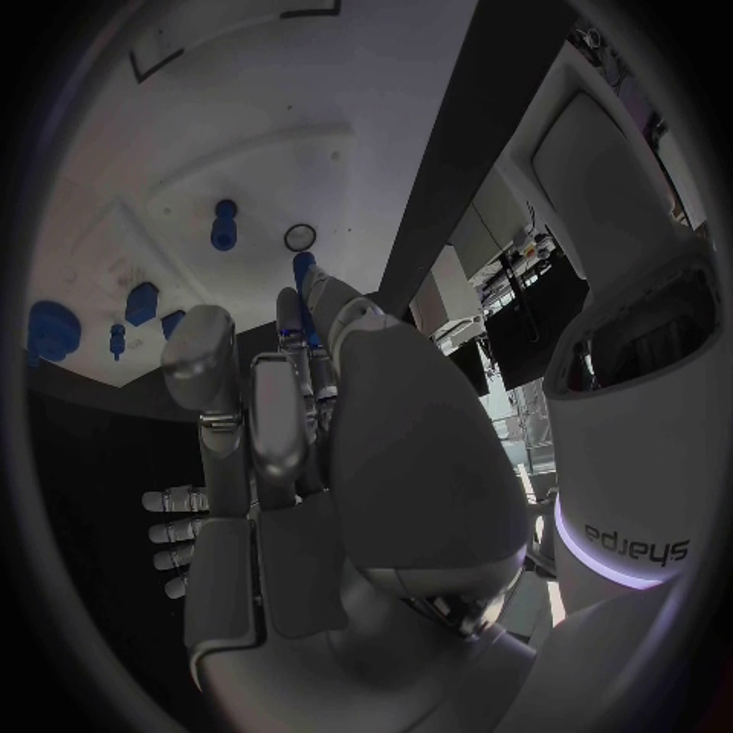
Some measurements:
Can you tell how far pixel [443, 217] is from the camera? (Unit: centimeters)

roughly 17 centimeters

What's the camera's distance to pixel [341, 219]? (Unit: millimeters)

roughly 129 millimeters

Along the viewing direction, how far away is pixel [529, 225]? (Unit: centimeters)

roughly 60 centimeters

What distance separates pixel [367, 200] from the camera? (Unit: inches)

roughly 5 inches

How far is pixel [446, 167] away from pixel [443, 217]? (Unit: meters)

roughly 0.05 meters

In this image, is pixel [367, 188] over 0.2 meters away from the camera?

no

